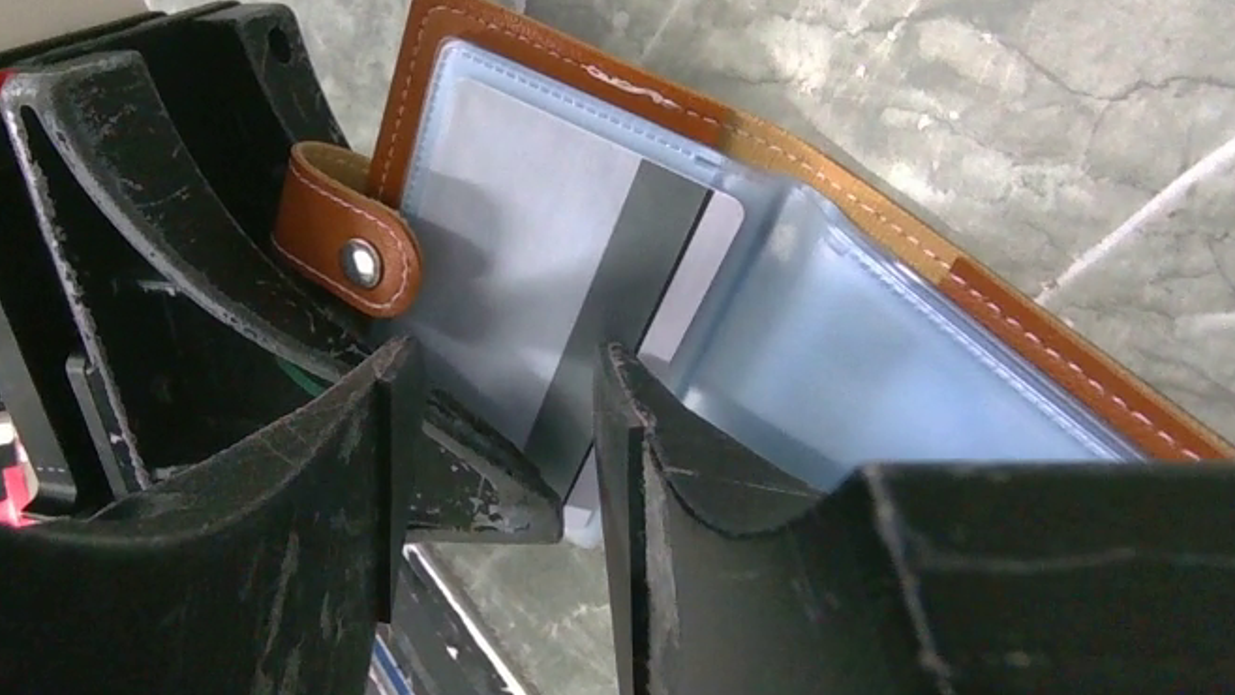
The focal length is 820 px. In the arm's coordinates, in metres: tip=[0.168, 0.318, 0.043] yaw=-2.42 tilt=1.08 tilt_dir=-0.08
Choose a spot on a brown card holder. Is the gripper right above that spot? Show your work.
Brown card holder: pixel (344, 188)
Spot straight below the gripper: (641, 330)
Gap right in the picture ≈ -0.022 m
Gap up in the picture ≈ 0.031 m
Picture right, in the arm's axes = (cos(yaw), sin(yaw)) = (cos(-2.42), sin(-2.42)) = (-0.751, -0.661)
Picture up, in the arm's axes = (-sin(yaw), cos(yaw)) = (0.661, -0.751)
Move = gap right × picture right + gap up × picture up = -0.022 × (-0.751, -0.661) + 0.031 × (0.661, -0.751) = (0.037, -0.009) m
New position = tip + move = (0.168, 0.318) + (0.037, -0.009) = (0.205, 0.309) m
Distance to move = √(0.037² + (-0.009)²) = 0.038 m
Lined up (within 0.02 m)? 0.038 ≥ 0.02, so no
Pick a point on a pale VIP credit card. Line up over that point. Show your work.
Pale VIP credit card: pixel (575, 243)
Spot straight below the gripper: (641, 330)
Gap right in the picture ≈ 0.008 m (measured parallel to the ground, though from here the point appears left of the landing spot)
Gap up in the picture ≈ 0.022 m
Picture right, in the arm's axes = (cos(yaw), sin(yaw)) = (cos(-2.42), sin(-2.42)) = (-0.751, -0.661)
Picture up, in the arm's axes = (-sin(yaw), cos(yaw)) = (0.661, -0.751)
Move = gap right × picture right + gap up × picture up = 0.008 × (-0.751, -0.661) + 0.022 × (0.661, -0.751) = (0.009, -0.022) m
New position = tip + move = (0.168, 0.318) + (0.009, -0.022) = (0.177, 0.296) m
Distance to move = √(0.009² + (-0.022)²) = 0.024 m
Lined up before the move (within 0.02 m)? 0.024 ≥ 0.02, so no
